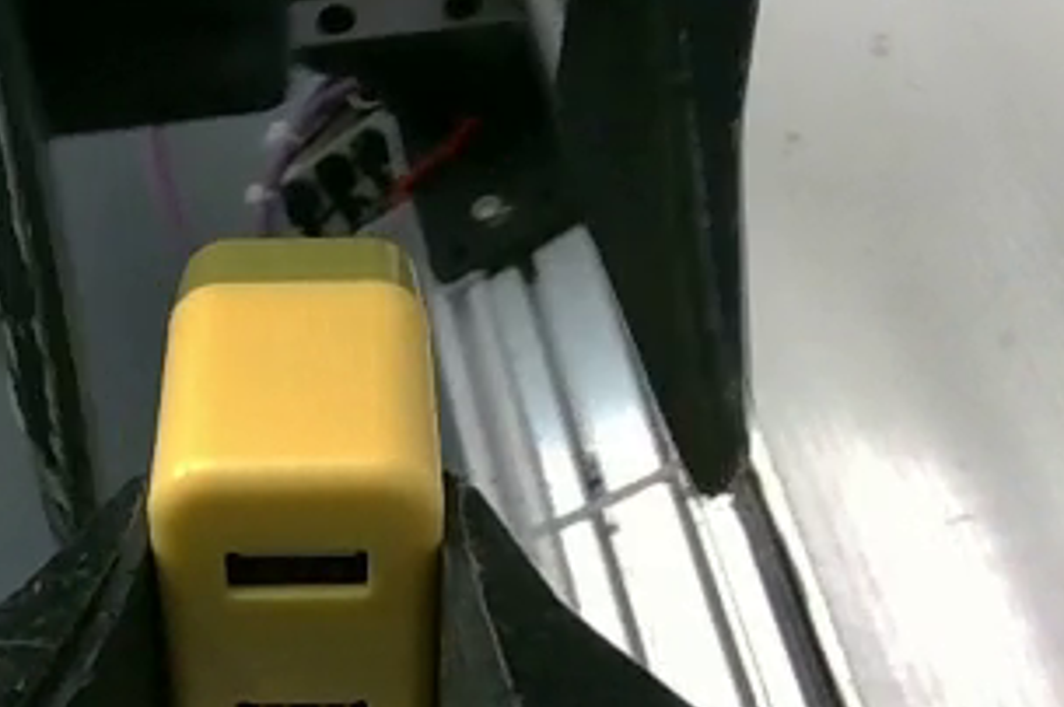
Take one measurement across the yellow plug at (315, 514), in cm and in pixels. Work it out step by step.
True size ≈ 2.7 cm
Endpoints: (148, 514), (442, 514)
Size in the image = 442 - 148 = 294 px
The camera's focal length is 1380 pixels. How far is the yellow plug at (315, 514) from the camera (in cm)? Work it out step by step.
Distance = focal length * true size / size in the image = 1380 * 2.7 / 294 = 12.7 cm
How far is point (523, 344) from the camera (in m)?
0.50
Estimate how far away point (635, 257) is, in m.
0.18
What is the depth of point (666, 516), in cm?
44.1
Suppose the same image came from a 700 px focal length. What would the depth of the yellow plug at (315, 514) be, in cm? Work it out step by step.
Distance = focal length * true size / size in the image = 700 * 2.7 / 294 = 6.4 cm
